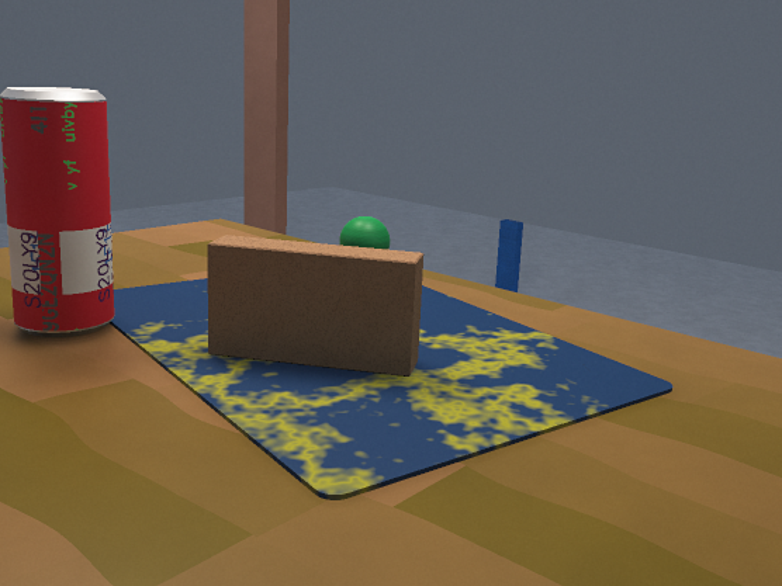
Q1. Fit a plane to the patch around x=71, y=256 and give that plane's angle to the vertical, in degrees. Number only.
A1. 0

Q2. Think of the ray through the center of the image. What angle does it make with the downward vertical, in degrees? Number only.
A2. 74

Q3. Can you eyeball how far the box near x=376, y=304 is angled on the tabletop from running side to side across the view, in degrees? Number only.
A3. 12

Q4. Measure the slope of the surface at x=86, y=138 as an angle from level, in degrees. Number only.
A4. 90

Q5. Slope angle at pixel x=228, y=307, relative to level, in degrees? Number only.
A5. 90

